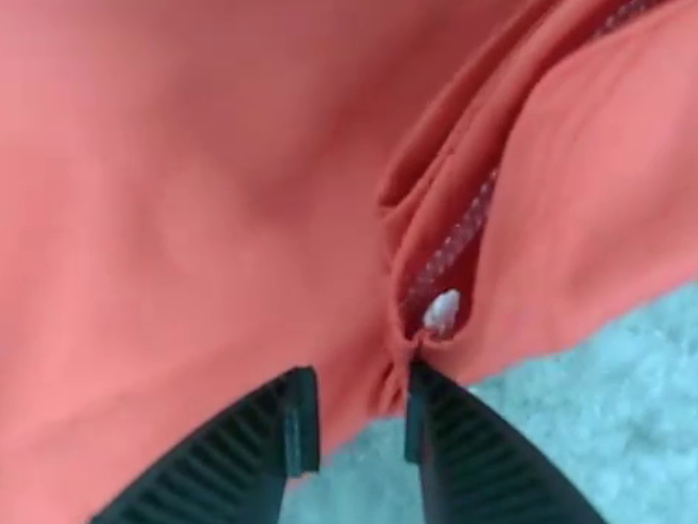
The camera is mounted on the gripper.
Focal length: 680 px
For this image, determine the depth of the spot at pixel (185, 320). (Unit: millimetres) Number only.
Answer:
155
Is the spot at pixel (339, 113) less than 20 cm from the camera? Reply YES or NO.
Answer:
YES
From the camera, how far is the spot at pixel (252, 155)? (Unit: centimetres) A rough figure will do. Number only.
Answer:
14
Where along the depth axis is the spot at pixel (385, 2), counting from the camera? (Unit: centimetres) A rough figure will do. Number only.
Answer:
13
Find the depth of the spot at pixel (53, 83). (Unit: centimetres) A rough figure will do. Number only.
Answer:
14
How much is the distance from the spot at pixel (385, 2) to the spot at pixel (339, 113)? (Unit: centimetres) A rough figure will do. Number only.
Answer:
2
